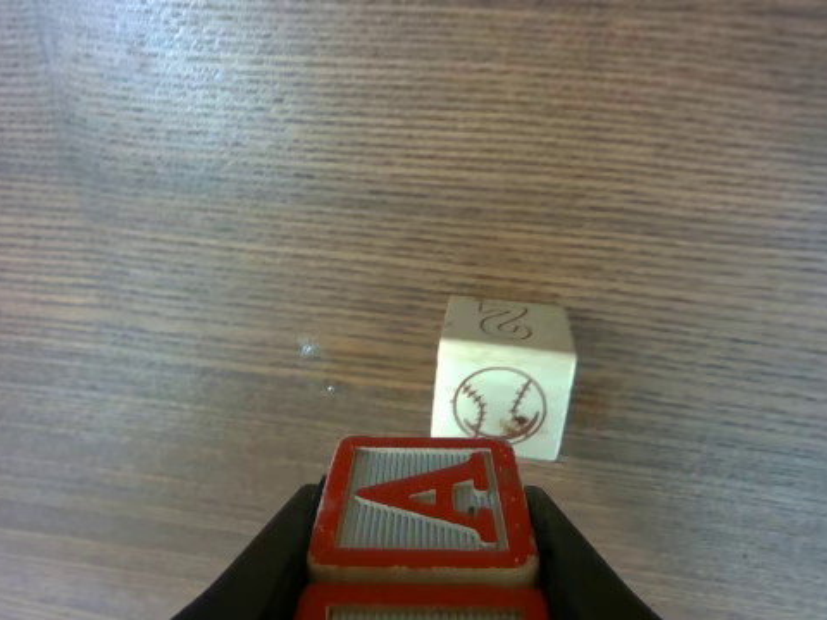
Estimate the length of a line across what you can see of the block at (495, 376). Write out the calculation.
Actual size ≈ 2.9 cm
Opposite edges: (437, 370), (571, 385)
Apparent size = √((571 − 437)² + (385 − 370)²) = 135 px
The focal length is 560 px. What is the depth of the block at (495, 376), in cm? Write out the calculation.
Depth = focal length × actual size ÷ apparent size = 560 × 2.9 ÷ 135 = 12.0 cm
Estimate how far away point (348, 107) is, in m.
0.136
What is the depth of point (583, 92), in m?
0.128
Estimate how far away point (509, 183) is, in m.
0.138
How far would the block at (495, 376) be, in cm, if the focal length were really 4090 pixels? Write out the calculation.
Depth = focal length × actual size ÷ apparent size = 4090 × 2.9 ÷ 135 = 87.9 cm
